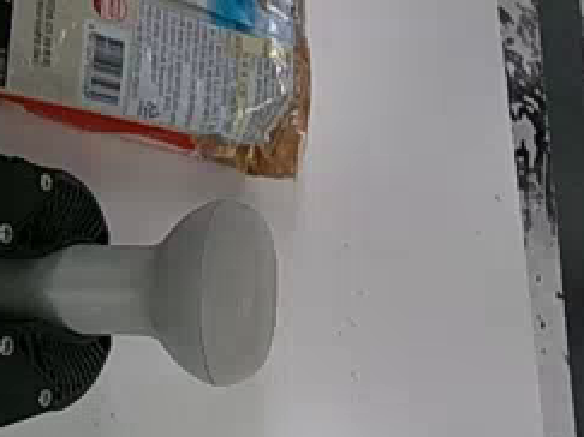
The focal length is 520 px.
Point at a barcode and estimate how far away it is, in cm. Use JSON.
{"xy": [106, 49], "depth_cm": 24.2}
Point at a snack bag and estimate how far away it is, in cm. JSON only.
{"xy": [181, 73], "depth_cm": 26.0}
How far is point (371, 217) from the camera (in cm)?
38.4
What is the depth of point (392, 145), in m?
0.404
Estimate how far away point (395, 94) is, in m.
0.413
